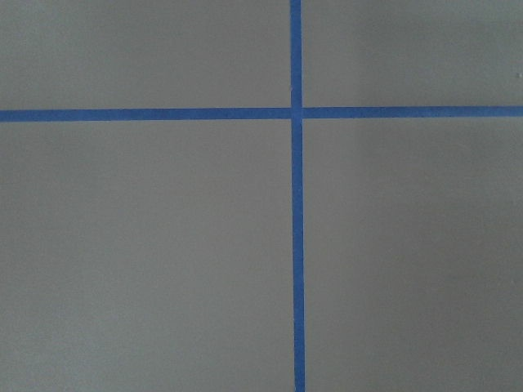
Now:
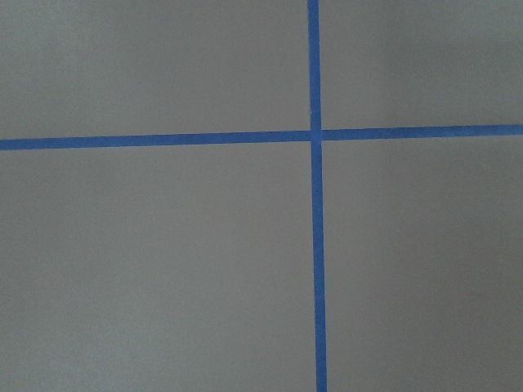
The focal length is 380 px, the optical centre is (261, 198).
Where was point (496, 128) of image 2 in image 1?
[476, 109]
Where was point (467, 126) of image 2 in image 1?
[448, 107]
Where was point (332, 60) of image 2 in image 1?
[313, 34]
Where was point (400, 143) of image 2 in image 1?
[382, 122]
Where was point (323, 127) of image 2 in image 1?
[304, 105]
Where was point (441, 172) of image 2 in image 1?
[422, 153]
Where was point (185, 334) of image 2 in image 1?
[158, 320]
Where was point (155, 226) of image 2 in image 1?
[126, 207]
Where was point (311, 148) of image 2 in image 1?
[292, 126]
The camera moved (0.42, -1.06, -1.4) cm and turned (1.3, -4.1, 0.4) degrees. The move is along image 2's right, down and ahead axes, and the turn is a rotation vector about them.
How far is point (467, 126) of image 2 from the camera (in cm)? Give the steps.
Same point in image 1: (448, 107)
Lens distortion: small
With the camera's turn undone = (448, 107) rotated by (-1.3, 4.1, -0.4) degrees = (481, 111)
Shift in y = 111 - 126 = -15 px
Pixels from centre = 111 - 198 = -87 px
Depth = (focal length * move down - pixels from centre * move ahead) / shift = (380 * (-1.06) - (-87) * (-1.4)) / (-15) = (-402.8 - 121.8) / (-15) = -524.6 / (-15) = 35.0 cm
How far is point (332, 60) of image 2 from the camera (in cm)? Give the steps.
Same point in image 1: (313, 34)
Lens distortion: small
With the camera's turn undone = (313, 34) rotated by (-1.3, 4.1, -0.4) degrees = (339, 42)
Shift in y = 42 - 60 = -18 px
Pixels from centre = 42 - 198 = -156 px
Depth = (focal length * move down - pixels from centre * move ahead) / shift = (380 * (-1.06) - (-156) * (-1.4)) / (-18) = (-402.8 - 218.4) / (-18) = -621.2 / (-18) = 34.5 cm
